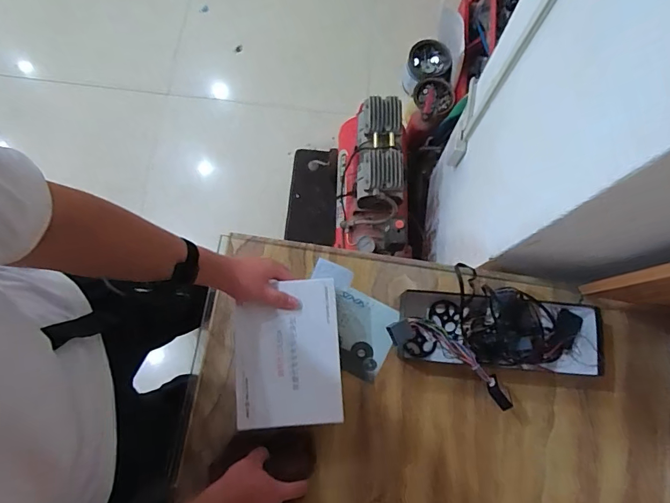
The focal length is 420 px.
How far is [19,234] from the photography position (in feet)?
1.250

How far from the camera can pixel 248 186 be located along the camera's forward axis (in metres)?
1.794

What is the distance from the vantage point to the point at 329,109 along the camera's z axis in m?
1.657

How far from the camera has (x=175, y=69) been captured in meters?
1.846

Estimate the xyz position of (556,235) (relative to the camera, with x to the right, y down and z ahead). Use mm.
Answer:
(332, -24, 634)

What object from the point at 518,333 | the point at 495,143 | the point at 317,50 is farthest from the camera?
the point at 317,50

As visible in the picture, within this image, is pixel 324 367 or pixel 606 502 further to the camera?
pixel 606 502

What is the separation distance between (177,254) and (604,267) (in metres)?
0.732

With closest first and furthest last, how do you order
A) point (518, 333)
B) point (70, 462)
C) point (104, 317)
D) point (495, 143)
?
1. point (70, 462)
2. point (104, 317)
3. point (518, 333)
4. point (495, 143)

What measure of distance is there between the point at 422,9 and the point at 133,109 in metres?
1.264

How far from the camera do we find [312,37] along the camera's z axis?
6.215 ft

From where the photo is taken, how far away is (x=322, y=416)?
0.661 meters

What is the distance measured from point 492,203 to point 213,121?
124.0cm

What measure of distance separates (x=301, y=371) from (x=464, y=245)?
2.202 ft

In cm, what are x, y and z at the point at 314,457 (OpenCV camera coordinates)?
(-3.4, 34.3, 70.3)

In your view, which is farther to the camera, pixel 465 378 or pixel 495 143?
pixel 495 143

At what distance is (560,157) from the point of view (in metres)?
0.826

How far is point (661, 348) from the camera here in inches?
30.77

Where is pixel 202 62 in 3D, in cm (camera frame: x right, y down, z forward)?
(-58.8, -83.7, 186.8)

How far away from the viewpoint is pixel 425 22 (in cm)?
160.6

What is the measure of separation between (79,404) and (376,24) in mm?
1794

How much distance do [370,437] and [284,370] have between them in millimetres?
205

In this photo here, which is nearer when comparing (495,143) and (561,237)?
(561,237)
